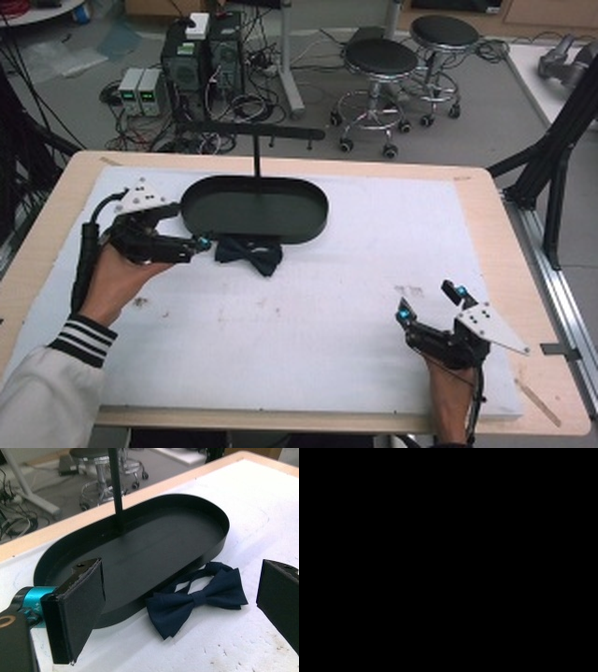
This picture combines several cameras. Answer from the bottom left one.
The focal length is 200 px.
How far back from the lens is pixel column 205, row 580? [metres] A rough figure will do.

0.27 m

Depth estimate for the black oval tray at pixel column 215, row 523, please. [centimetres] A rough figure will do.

35 cm

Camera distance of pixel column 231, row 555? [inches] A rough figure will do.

12 in

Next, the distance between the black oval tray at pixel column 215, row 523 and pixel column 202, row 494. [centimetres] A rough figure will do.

11 cm

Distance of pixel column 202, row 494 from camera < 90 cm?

Yes

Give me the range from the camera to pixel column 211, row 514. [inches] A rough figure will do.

14 in

